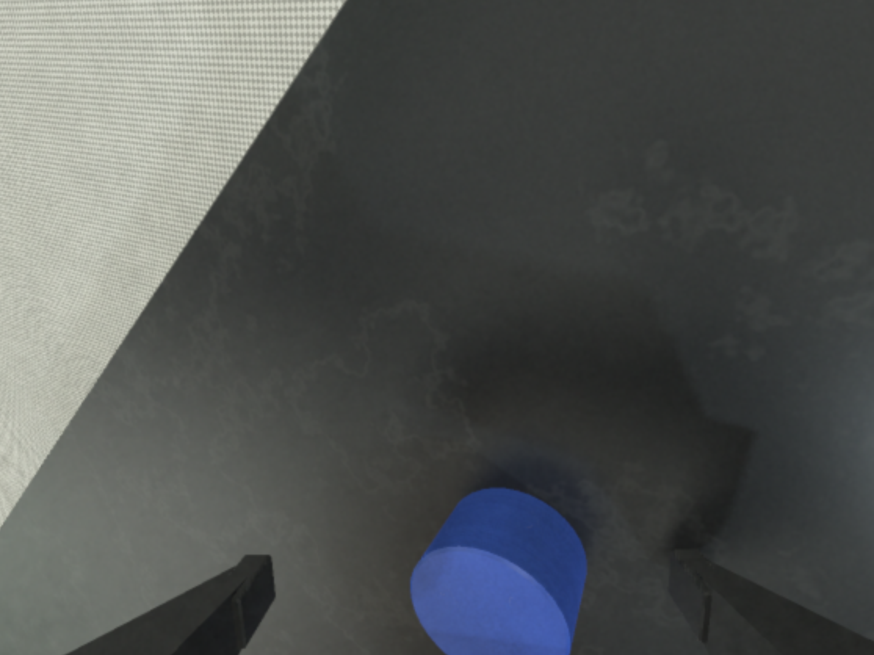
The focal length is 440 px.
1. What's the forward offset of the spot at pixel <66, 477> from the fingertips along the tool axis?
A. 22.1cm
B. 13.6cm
B
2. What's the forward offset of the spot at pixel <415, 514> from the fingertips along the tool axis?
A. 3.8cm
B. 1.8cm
A
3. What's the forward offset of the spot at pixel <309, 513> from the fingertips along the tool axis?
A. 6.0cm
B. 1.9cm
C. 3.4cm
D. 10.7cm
A
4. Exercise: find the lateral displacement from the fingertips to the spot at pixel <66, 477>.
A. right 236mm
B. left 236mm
B
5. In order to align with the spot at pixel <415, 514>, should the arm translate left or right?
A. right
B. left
B
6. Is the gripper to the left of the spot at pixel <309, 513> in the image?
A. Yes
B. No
B
